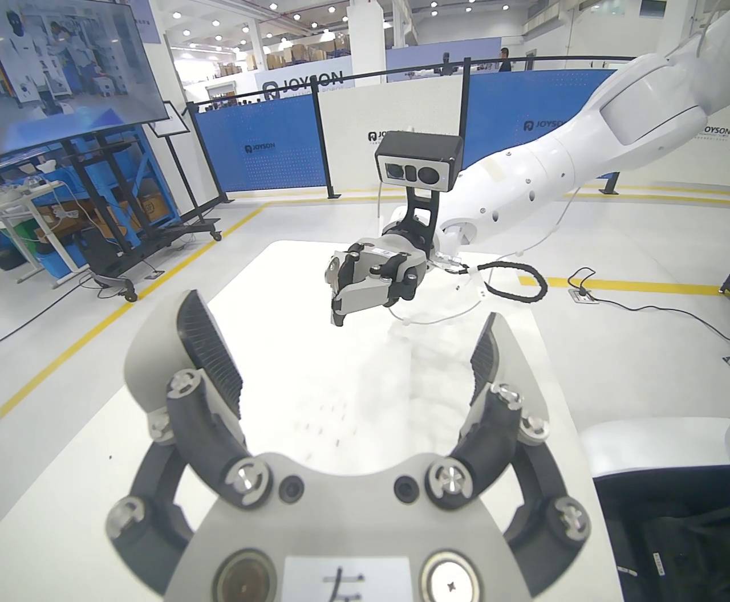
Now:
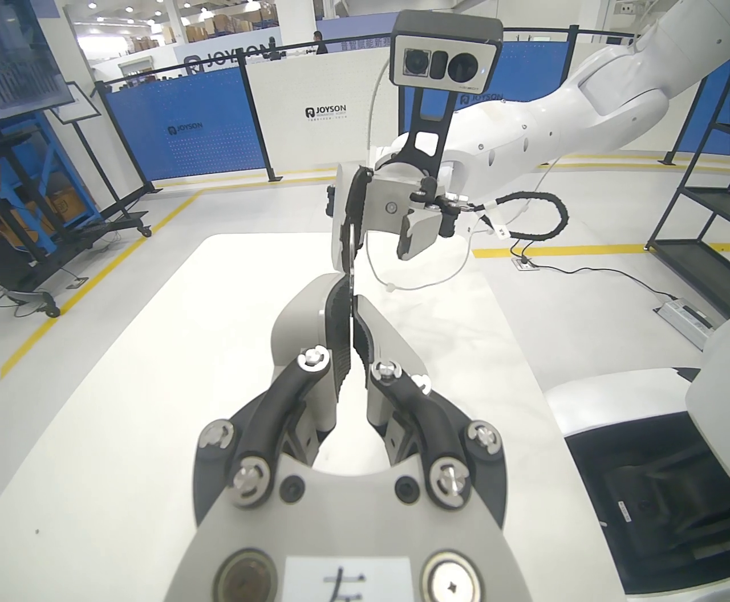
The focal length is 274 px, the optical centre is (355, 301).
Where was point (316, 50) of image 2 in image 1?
[382, 79]
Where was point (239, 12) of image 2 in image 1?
[315, 42]
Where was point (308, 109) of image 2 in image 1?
[371, 133]
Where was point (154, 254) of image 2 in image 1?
[221, 256]
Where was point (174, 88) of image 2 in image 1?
[253, 111]
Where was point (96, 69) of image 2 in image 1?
[187, 90]
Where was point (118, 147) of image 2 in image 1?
[202, 161]
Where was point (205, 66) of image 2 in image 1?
[281, 92]
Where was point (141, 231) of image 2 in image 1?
[213, 235]
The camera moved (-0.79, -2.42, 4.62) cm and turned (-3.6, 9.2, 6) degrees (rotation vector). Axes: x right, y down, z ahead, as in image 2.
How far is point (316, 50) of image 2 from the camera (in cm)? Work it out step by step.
Match in image 1: (382, 79)
Lens distortion: too large to triangulate
Estimated depth ≈ 238.9 cm
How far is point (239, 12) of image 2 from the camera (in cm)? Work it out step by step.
Match in image 1: (315, 42)
Lens distortion: too large to triangulate
Estimated depth ≈ 291.9 cm
